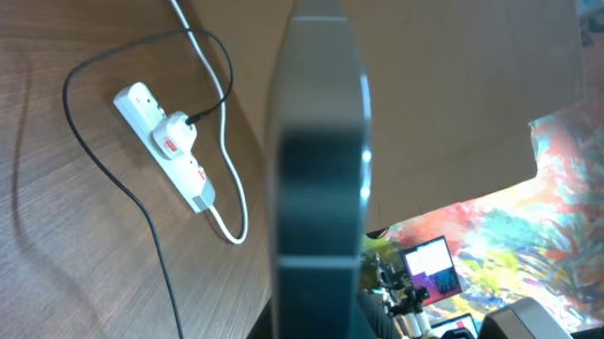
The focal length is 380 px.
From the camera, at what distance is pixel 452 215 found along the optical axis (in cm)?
261.7

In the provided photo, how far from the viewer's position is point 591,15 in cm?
229.7

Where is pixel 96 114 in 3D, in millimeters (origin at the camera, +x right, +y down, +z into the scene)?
(-244, -65, 448)

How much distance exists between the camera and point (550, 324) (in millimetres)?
151

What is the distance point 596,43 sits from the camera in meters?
2.338

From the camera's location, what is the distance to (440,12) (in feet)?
2.683

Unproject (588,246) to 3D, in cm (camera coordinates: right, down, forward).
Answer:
(208.9, 56.2, 262.7)

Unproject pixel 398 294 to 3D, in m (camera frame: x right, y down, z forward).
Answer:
(0.590, 0.766, 2.242)

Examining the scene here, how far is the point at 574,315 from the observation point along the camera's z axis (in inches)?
109.17

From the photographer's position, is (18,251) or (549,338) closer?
(549,338)

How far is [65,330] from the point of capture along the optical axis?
31.7 cm

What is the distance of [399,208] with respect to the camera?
3.233 feet

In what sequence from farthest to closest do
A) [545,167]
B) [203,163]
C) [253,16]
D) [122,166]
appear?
[545,167]
[253,16]
[203,163]
[122,166]

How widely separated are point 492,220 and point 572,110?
89.5 centimetres

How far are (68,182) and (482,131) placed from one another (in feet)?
2.843

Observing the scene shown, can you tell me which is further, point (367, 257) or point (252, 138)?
point (367, 257)

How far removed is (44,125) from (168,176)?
0.618ft

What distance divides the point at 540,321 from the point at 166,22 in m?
0.742

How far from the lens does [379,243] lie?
105.33 inches

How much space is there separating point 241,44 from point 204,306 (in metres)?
0.601

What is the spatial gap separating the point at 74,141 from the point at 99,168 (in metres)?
0.038

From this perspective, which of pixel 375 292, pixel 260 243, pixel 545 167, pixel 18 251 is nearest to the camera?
pixel 18 251

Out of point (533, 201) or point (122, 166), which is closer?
point (122, 166)
